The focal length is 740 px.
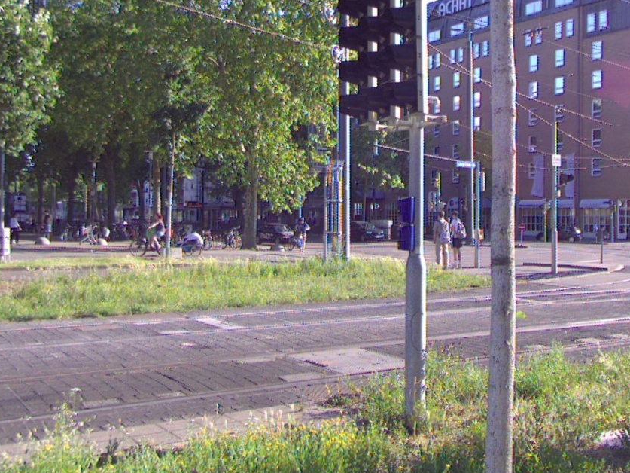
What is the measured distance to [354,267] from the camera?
20.1 m

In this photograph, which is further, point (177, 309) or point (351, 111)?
point (177, 309)

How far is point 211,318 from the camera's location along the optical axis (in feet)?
37.7

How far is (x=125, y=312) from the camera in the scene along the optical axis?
1225cm

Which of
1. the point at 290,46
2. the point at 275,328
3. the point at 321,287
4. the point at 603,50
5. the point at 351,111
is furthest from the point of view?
the point at 603,50

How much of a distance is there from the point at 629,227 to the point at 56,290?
66.4 metres

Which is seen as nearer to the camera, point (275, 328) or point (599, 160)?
point (275, 328)

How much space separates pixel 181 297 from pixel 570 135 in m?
67.3

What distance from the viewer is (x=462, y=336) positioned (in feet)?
33.3

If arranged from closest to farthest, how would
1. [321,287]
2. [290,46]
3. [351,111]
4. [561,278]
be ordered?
[351,111] → [321,287] → [561,278] → [290,46]

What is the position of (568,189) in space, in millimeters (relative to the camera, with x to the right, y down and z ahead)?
(23773, -4233, 69157)

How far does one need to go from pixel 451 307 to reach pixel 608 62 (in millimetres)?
65136

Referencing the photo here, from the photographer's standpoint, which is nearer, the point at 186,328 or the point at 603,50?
the point at 186,328

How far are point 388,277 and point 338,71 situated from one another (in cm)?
1245

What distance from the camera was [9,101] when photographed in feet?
46.5

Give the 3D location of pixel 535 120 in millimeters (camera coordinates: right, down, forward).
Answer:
(23307, -11788, 77746)

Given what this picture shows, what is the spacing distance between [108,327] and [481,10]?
8.54 metres

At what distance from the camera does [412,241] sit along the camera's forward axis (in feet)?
19.2

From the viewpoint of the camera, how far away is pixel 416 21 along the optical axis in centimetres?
541

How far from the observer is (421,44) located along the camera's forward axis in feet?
17.8

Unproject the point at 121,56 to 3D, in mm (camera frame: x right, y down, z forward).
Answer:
(-9120, -8187, 34770)

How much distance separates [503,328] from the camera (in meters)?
10.7

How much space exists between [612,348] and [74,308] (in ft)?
27.2
